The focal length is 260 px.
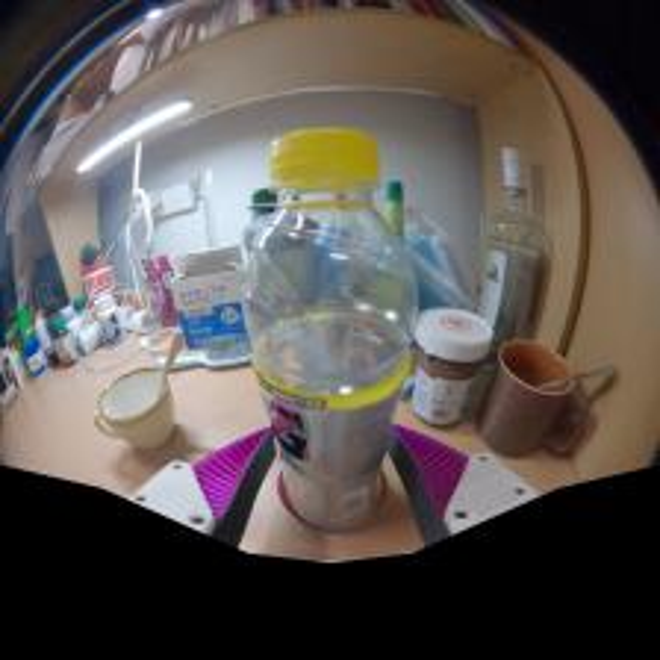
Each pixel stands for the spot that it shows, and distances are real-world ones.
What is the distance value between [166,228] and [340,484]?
0.760m

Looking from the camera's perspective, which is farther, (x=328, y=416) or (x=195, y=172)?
(x=195, y=172)

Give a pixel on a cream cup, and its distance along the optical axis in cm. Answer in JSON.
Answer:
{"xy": [134, 405], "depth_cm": 22.6}

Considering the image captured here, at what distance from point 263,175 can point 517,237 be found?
540 millimetres

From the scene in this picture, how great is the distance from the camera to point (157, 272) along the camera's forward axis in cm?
42.1

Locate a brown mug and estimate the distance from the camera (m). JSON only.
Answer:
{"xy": [540, 396], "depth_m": 0.163}

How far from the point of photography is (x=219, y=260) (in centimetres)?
38.3

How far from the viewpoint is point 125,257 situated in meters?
0.606

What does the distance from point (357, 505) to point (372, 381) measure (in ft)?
0.356

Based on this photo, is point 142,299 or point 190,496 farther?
point 142,299

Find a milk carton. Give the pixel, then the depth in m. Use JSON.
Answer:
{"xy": [210, 304], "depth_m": 0.393}

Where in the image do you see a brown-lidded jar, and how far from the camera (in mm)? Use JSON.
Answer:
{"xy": [452, 363], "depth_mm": 217}

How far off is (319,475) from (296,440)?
28 millimetres

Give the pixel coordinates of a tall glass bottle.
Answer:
(514, 260)

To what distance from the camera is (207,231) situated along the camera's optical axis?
23.07 inches

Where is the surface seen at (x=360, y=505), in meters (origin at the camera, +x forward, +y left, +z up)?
(0.138, -0.019, -0.115)

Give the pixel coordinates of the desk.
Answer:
(60, 443)

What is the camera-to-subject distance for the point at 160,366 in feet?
1.105

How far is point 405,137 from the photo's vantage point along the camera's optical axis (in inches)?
17.37

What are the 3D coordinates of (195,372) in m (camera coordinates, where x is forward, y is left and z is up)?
(0.356, 0.211, -0.069)

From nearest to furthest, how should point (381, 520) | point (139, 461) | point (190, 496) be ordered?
1. point (190, 496)
2. point (381, 520)
3. point (139, 461)

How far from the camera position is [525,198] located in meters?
0.221

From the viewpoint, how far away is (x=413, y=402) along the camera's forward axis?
0.271 metres
